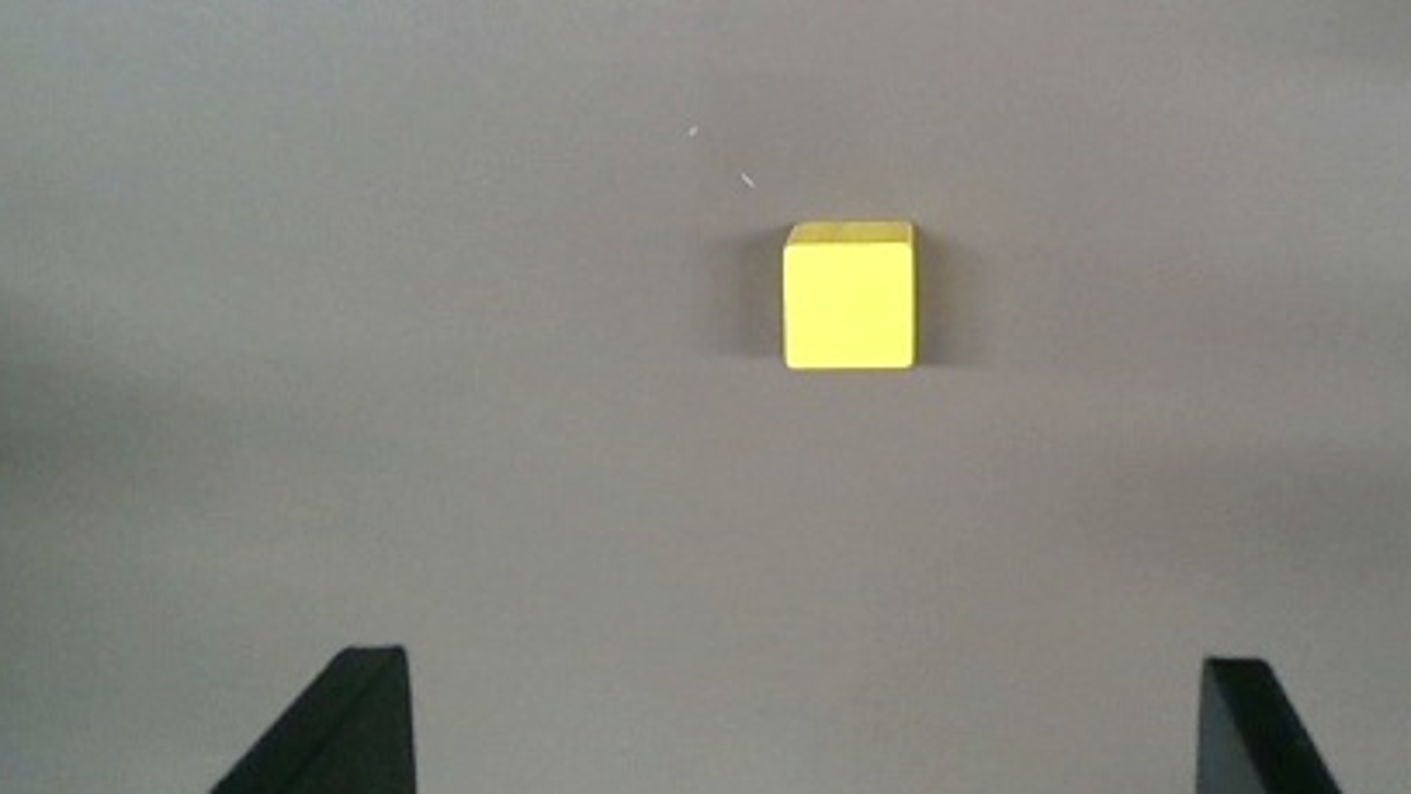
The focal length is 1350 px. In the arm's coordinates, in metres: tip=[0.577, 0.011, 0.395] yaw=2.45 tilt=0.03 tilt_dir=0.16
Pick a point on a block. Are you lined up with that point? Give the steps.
Block: pixel (851, 299)
Going straight down, the gripper lands at: (888, 219)
Gap right in the picture ≈ -0.014 m
Gap up in the picture ≈ -0.026 m
Picture right, in the arm's axes = (cos(yaw), sin(yaw)) = (cos(2.45), sin(2.45)) = (-0.770, 0.638)
Picture up, in the arm's axes = (-sin(yaw), cos(yaw)) = (-0.638, -0.770)
Move = gap right * picture right + gap up * picture up = -0.014 * (-0.770, 0.638) + (-0.026) * (-0.638, -0.770) = (0.027, 0.011) m
New position = tip + move = (0.577, 0.011) + (0.027, 0.011) = (0.604, 0.022) m
Length of the move = sqrt(0.027^2 + 0.011^2) = 0.029 m
Lined up (within 0.02 m)? 0.029 >= 0.02, so no
